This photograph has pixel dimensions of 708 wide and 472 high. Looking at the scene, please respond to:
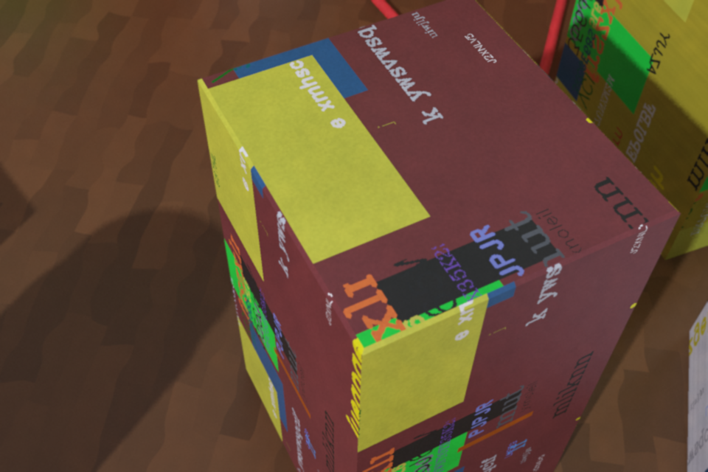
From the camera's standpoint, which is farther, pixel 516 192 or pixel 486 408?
pixel 486 408

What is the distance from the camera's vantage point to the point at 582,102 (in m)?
0.344

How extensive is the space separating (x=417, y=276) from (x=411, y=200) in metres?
0.018

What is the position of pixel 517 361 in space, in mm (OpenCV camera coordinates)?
(35, 27, 184)

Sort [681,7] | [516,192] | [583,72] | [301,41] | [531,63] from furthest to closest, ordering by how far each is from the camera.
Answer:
[301,41] → [583,72] → [681,7] → [531,63] → [516,192]

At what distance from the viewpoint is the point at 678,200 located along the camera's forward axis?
0.303 m

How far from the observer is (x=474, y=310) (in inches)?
6.15

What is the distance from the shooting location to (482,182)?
17.2 cm

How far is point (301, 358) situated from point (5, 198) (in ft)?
0.626

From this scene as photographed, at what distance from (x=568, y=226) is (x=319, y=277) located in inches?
1.91

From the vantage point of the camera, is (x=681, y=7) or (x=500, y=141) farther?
(x=681, y=7)

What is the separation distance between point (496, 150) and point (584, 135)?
19mm

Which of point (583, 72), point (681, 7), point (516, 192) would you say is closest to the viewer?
point (516, 192)

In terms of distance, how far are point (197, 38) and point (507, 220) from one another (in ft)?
0.877

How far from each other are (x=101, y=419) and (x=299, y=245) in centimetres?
15.0

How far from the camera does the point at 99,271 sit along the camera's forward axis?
1.036 ft

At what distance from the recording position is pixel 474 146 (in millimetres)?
178

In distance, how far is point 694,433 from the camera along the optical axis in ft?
0.893

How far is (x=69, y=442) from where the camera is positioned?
27.5 cm

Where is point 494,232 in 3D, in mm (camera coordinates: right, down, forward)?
(27, -1, 164)

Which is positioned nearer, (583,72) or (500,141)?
(500,141)

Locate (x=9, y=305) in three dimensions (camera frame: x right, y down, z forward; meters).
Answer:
(-0.122, 0.025, 0.306)

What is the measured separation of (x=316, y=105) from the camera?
18.4cm
